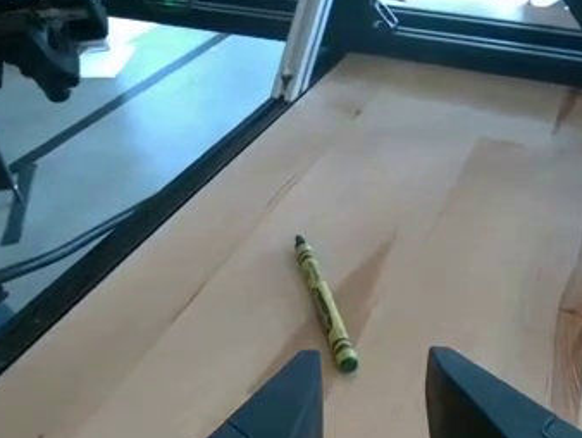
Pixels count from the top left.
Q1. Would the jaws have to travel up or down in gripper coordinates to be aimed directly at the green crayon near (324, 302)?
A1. Down.

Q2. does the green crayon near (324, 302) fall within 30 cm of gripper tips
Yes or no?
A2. Yes.

